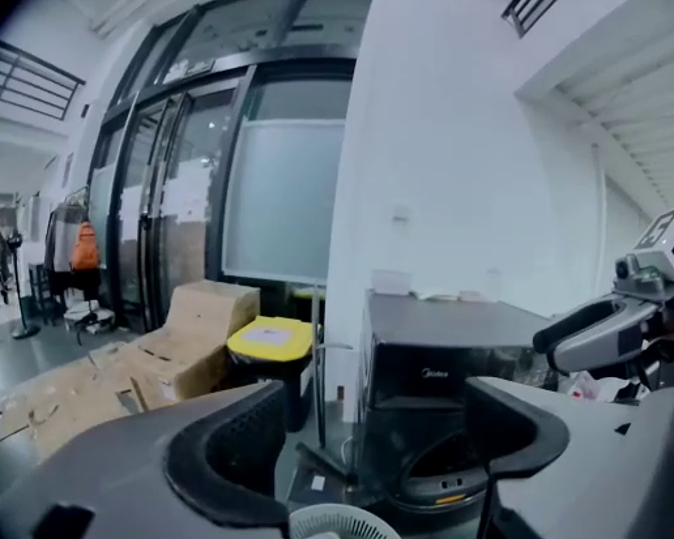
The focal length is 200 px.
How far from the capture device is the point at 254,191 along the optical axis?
4.777 feet

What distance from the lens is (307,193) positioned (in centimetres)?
140.4

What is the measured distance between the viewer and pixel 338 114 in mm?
1382

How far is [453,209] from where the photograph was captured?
1.00m

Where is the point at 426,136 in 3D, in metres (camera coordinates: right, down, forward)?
(0.487, -0.794, 0.973)

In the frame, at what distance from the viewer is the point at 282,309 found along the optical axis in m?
1.75

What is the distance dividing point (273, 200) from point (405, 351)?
144.8 centimetres

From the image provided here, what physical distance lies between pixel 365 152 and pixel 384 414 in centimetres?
117.1

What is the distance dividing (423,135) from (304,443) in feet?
5.48

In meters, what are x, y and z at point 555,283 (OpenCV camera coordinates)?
(1.619, 0.071, 0.944)

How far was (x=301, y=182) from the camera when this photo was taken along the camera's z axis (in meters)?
1.40

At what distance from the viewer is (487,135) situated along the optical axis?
0.92 metres

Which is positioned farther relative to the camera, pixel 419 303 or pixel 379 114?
pixel 379 114

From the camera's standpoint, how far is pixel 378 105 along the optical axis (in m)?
0.98

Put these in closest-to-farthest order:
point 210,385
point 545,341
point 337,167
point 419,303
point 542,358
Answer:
point 545,341, point 542,358, point 419,303, point 210,385, point 337,167

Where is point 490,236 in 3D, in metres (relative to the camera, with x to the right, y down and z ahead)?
(0.917, -0.220, 0.982)

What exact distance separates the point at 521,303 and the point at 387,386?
136.7 cm

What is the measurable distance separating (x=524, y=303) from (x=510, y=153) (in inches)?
41.12

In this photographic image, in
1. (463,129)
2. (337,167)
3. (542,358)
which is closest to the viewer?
(542,358)

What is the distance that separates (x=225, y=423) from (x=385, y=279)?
2.047 feet

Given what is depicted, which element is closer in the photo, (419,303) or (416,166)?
(419,303)

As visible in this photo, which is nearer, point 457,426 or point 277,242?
point 457,426

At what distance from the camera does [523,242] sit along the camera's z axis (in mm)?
956
